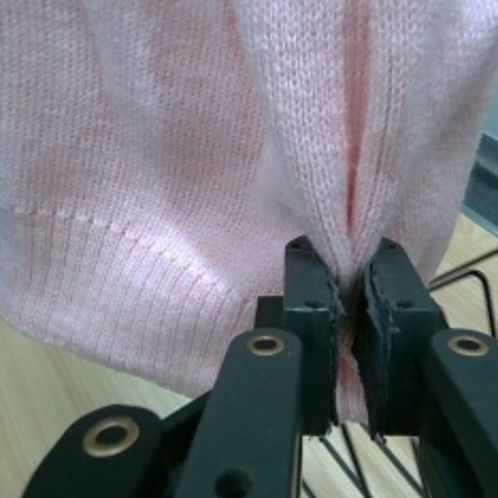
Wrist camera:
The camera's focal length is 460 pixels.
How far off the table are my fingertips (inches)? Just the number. 10.4
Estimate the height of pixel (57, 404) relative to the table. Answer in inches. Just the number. 0.0
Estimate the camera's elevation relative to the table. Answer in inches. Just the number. 13.8
